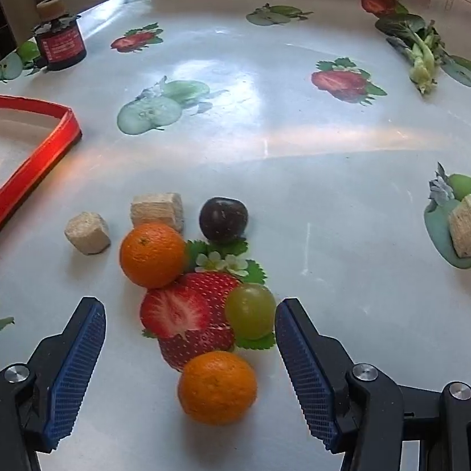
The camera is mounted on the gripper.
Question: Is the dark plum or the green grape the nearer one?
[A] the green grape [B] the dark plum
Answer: [A] the green grape

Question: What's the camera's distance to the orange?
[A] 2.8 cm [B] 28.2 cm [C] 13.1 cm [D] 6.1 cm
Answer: [C] 13.1 cm

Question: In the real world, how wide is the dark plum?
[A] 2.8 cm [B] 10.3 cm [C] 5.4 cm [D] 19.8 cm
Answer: [A] 2.8 cm

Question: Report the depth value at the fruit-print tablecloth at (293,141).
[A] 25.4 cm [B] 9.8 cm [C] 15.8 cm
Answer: [A] 25.4 cm

